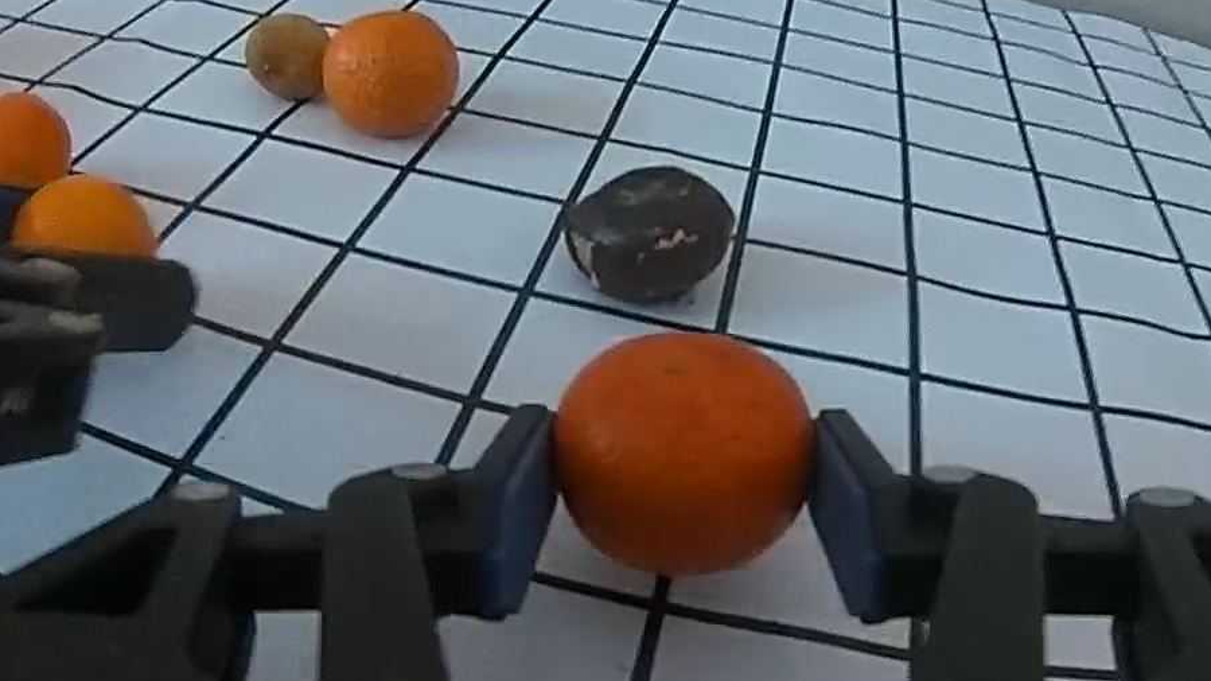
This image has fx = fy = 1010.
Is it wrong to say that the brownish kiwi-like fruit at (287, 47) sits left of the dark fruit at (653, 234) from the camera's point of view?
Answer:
no
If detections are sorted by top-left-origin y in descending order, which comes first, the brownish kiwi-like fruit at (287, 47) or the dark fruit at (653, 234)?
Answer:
the dark fruit
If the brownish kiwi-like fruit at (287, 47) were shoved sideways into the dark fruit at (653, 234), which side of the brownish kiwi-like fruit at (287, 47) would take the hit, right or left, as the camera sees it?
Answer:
right
